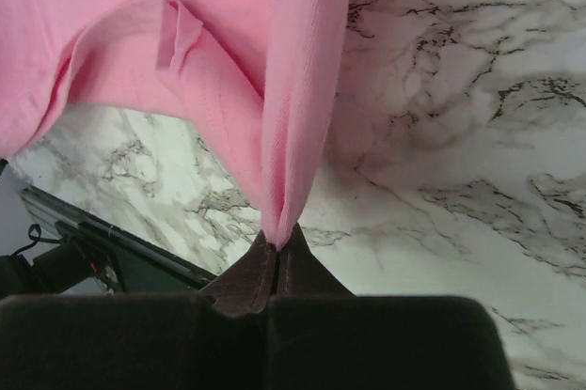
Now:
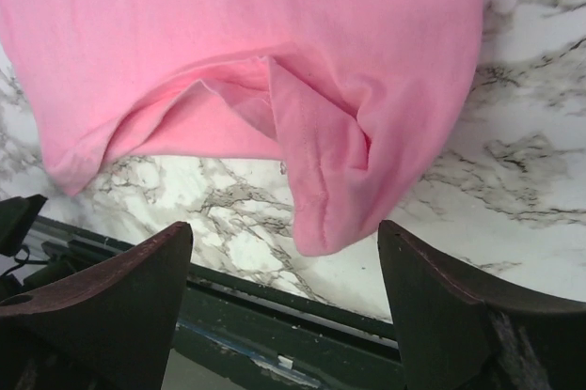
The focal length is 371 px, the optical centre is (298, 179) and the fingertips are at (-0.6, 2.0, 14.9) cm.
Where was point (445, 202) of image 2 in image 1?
[473, 240]
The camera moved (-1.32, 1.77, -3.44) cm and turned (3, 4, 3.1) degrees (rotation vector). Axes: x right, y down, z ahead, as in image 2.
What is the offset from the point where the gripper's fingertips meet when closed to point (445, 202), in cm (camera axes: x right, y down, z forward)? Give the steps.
Match in image 1: (473, 240)
Lens distortion: small
With the camera's turn undone = (473, 240) rotated by (-3, -4, -3.1) degrees = (447, 249)
Disparity in y = 249 − 202 = 47 px
Pixels from centre = 249 − 179 = 70 px
Depth = (focal length × move down − pixels from centre × move ahead) / disparity = (371 × 1.77 − 70 × (-3.44)) / 47 = (656.67 − (-240.8)) / 47 = 897.47 / 47 = 19.1 cm
Right of the camera = (x − centre x) × depth / focal length = (445 − 298) × 19.1 / 371 = 7.6 cm
Down from the camera = (y − centre y) × depth / focal length = (202 − 179) × 19.1 / 371 = 1.2 cm
From the fingertips = (right, down, depth) − fingertips = (7.6, 1.2, 19.1) − (-0.6, 2.0, 14.9) = (8.2, -0.8, 4.2) cm
Between the fingers? no
